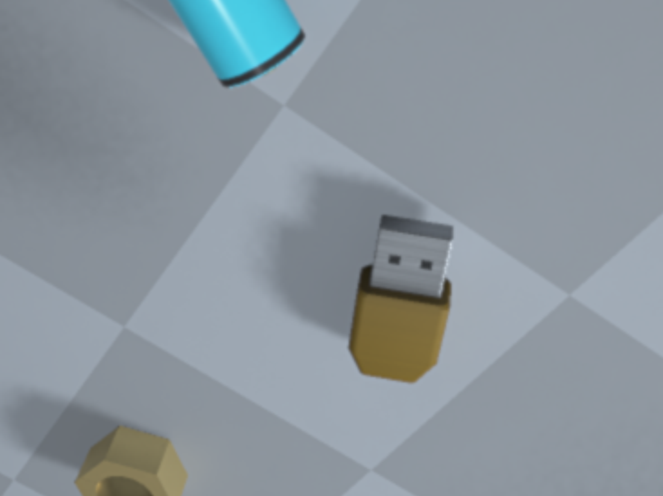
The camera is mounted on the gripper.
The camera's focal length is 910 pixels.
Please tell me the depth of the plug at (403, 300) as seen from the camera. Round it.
The depth is 15 cm.
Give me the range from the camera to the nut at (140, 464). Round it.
Approximately 18 cm.
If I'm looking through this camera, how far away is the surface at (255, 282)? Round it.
The surface at (255, 282) sits about 17 cm away.
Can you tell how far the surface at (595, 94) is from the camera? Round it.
About 14 cm.
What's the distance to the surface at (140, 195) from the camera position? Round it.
It's roughly 16 cm from the lens.
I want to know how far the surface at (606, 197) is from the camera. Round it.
Approximately 15 cm.
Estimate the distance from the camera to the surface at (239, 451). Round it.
Around 19 cm.
